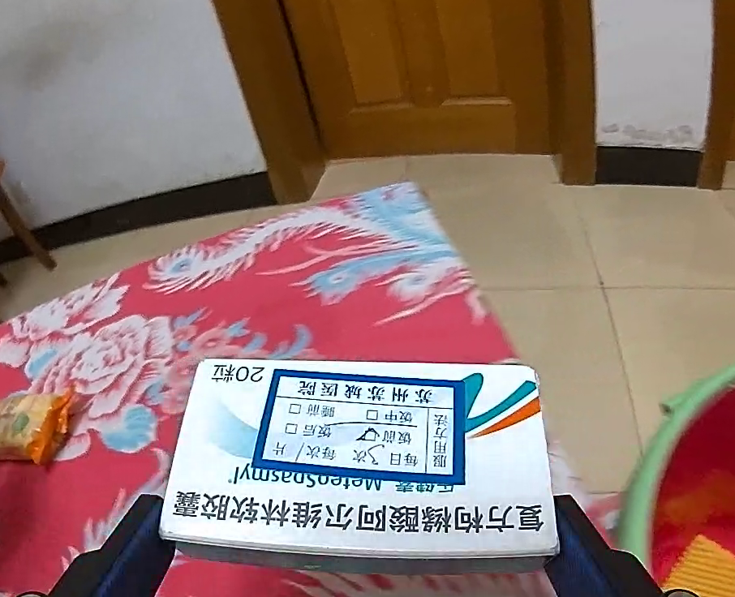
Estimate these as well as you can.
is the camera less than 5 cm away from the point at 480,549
No
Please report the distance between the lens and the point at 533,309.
Roughly 102.7 cm
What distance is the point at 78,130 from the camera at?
Roughly 147.3 cm
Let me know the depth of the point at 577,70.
Roughly 115.4 cm
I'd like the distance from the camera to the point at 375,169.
Roughly 165.2 cm
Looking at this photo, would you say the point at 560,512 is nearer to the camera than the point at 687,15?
Yes
